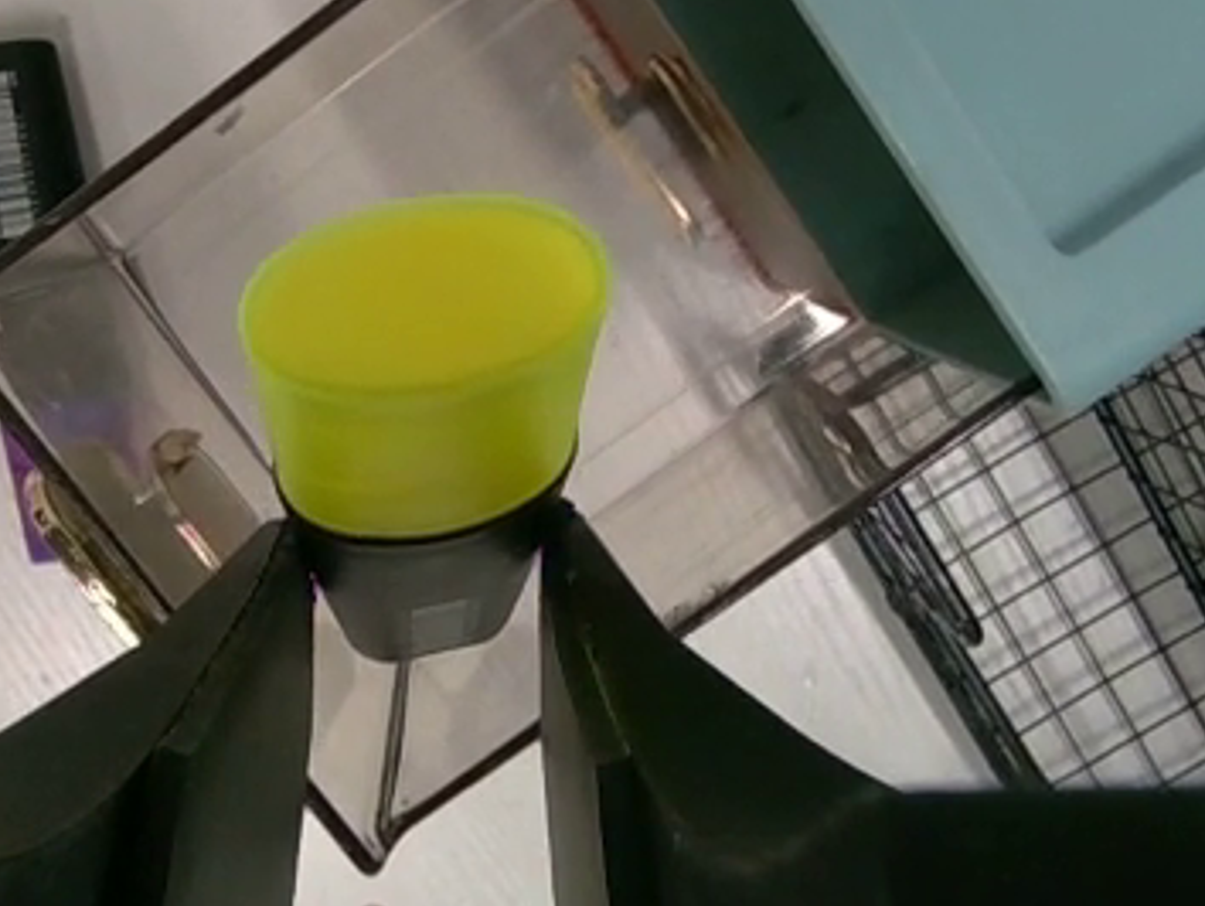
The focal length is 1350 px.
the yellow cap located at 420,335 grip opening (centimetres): 3.2
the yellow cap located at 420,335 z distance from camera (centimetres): 12.1
